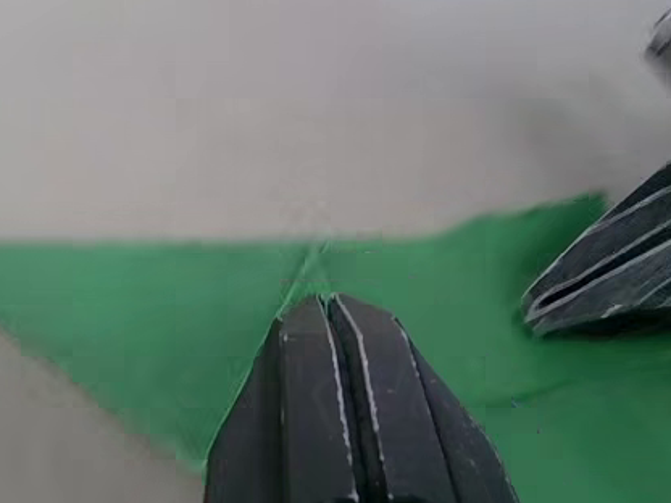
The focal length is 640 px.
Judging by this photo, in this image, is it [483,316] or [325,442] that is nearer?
[325,442]

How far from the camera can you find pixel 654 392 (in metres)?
0.129

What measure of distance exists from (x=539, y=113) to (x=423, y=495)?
14.3cm

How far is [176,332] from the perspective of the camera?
0.105 meters

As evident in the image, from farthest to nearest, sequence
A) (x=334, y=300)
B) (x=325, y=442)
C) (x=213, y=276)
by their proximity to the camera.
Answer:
(x=213, y=276) > (x=334, y=300) > (x=325, y=442)

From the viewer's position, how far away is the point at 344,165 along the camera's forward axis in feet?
0.468

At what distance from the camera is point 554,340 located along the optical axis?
0.418 ft

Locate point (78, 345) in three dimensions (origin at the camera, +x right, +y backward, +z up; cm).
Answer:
(-4.1, -9.8, -1.5)

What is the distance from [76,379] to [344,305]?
0.043 metres

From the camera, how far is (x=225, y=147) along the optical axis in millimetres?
135

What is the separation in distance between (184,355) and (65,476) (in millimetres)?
26

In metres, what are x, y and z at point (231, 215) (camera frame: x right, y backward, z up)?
(-0.020, -0.123, 0.007)

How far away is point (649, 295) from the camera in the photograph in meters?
0.119

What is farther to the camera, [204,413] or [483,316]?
[483,316]

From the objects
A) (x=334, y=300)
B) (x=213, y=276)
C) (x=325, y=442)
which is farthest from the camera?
(x=213, y=276)

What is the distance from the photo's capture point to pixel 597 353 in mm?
129

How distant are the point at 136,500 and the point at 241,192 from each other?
0.063m

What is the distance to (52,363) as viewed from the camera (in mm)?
95

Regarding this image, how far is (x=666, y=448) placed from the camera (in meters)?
0.121

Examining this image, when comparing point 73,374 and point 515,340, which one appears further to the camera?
point 515,340

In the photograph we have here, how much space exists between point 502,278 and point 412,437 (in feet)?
0.248

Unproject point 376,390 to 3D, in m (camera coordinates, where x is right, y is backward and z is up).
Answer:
(0.004, -0.068, -0.015)

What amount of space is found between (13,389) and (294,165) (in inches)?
2.86
